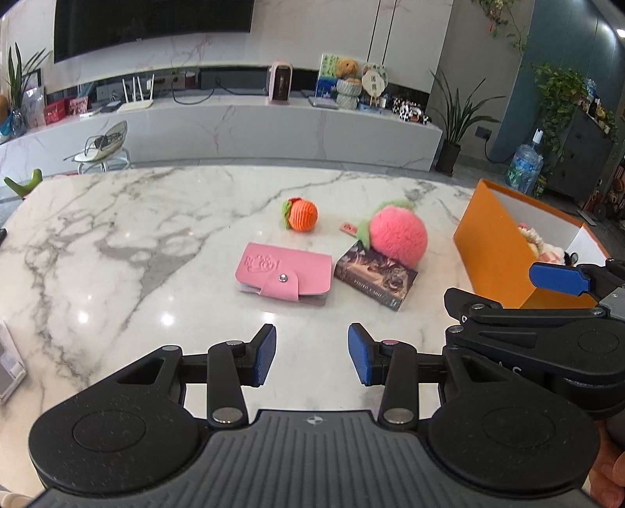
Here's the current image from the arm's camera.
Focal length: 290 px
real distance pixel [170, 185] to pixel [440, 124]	6 feet
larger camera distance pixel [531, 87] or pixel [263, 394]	Pixel [531, 87]
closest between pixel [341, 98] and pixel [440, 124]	Pixel [341, 98]
